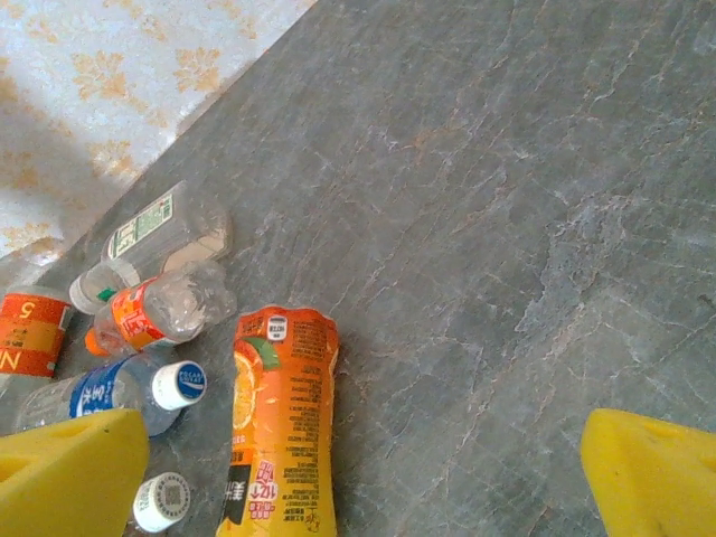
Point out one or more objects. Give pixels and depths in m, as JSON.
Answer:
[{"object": "orange juice bottle", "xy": [282, 425], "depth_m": 0.230}]

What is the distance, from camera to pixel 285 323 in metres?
0.252

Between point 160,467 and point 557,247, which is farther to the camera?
point 160,467

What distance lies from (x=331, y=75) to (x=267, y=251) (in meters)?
0.183

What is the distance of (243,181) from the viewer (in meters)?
0.417

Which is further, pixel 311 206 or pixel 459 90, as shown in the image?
pixel 311 206

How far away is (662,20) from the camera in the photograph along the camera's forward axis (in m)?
0.273

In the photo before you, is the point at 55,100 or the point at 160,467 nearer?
the point at 160,467

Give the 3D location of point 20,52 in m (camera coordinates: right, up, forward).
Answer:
(-0.312, 0.194, 0.396)

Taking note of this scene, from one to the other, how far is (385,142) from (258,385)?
210 millimetres

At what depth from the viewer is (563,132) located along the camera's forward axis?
276mm

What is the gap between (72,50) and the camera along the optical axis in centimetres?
41.3

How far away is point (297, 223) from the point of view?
360 millimetres

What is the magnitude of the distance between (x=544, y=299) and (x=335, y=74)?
292 millimetres

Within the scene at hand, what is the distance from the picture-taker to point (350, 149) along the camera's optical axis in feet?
1.194

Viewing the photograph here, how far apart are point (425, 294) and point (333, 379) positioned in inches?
3.23

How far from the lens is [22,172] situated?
46.3 cm

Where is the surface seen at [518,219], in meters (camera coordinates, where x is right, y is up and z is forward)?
(0.096, 0.028, 0.269)
